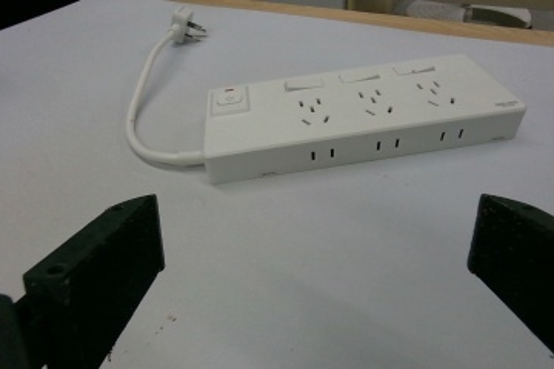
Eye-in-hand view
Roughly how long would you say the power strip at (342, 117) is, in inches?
8.3 in.
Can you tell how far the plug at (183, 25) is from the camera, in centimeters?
38.5 cm.
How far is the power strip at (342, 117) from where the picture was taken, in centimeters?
22.6 cm.
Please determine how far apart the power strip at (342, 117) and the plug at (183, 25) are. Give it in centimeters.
26.2 cm.
